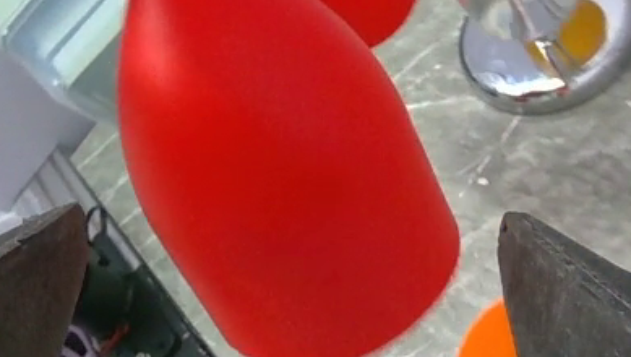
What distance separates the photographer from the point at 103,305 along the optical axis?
68.0 cm

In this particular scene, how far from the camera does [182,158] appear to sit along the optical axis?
16.5 centimetres

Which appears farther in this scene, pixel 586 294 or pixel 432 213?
pixel 432 213

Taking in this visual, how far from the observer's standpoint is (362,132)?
0.174 metres

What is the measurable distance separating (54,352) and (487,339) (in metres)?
0.232

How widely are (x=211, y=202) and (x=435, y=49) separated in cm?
50.1

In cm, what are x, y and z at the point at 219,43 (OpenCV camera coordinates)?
(-2.2, -3.1, 15.8)

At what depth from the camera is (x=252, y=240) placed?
6.91 inches

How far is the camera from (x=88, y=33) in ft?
2.129

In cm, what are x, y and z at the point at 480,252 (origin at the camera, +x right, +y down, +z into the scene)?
(12.3, 5.4, 52.8)

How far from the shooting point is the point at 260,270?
7.10 inches

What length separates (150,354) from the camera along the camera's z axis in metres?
0.665

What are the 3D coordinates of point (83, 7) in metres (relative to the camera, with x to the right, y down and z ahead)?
(-0.221, -0.163, 0.660)

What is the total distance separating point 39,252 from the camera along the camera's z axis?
12.7 cm

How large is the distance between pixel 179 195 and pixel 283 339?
0.051 m

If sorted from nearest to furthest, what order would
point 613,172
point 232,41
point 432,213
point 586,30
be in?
1. point 232,41
2. point 432,213
3. point 613,172
4. point 586,30

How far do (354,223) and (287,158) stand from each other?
0.026 m

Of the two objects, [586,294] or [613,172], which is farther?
[613,172]

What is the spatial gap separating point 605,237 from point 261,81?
387 millimetres

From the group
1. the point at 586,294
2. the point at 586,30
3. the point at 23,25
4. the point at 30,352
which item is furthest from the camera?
the point at 23,25

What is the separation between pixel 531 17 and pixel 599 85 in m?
0.180

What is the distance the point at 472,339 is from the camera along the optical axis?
0.328 m

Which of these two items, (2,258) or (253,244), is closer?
(2,258)
